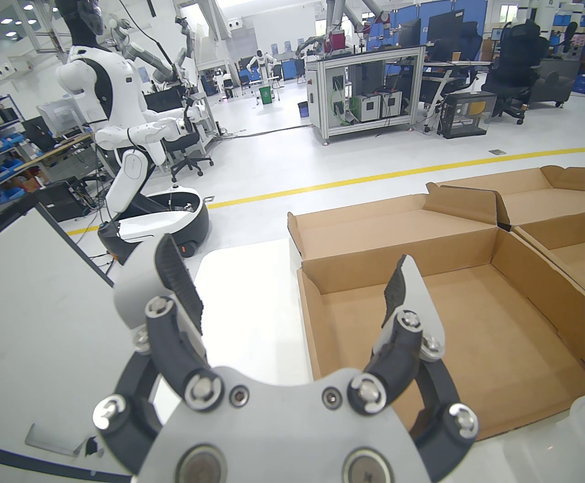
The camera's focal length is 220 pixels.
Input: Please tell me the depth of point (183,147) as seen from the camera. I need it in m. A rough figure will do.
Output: Roughly 2.57m.
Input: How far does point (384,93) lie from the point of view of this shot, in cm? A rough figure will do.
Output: Roughly 254cm.
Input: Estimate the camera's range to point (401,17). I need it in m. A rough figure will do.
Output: Roughly 2.74m.
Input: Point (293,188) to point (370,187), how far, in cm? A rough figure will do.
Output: Roughly 69cm.
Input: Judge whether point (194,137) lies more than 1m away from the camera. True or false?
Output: True.
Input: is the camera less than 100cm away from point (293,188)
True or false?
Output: False.
